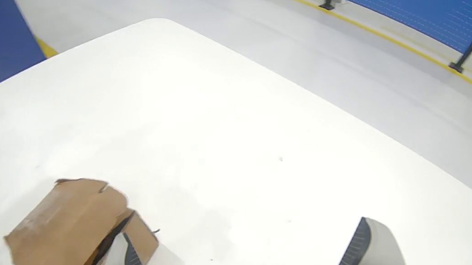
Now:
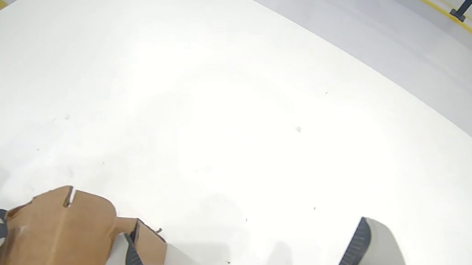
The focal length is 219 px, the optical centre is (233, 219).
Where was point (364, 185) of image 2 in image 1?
[335, 206]
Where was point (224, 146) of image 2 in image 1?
[218, 170]
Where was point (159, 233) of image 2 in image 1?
[155, 233]
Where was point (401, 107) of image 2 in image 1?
[373, 145]
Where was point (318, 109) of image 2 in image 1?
[299, 145]
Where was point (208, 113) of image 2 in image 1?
[207, 145]
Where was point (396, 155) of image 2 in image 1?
[366, 183]
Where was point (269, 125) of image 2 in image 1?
[257, 156]
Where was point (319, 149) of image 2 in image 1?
[298, 176]
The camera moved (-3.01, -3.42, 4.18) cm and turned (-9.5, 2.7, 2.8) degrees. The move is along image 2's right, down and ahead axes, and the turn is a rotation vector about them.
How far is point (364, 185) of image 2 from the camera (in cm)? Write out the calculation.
In image 1: (335, 206)
Lens distortion: small
Corrected for the turn = (335, 206) rotated by (9.5, -2.7, -2.8) degrees = (323, 165)
Parallax in x = 323 - 364 = -41 px
Pixels from centre = 323 - 233 = 90 px
Depth = (focal length * move right - pixels from centre * move ahead) / parallax = (219 * (-3.01) - 90 * 4.18) / (-41) = (-659.19 - 376.2) / (-41) = -1035.39 / (-41) = 25.3 cm
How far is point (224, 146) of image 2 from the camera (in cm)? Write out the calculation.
In image 1: (218, 170)
Lens distortion: small
Corrected for the turn = (218, 170) rotated by (9.5, -2.7, -2.8) degrees = (203, 131)
Parallax in x = 203 - 224 = -21 px
Pixels from centre = 203 - 233 = -30 px
Depth = (focal length * move right - pixels from centre * move ahead) / parallax = (219 * (-3.01) - (-30) * 4.18) / (-21) = (-659.19 - (-125.4)) / (-21) = -533.79 / (-21) = 25.4 cm
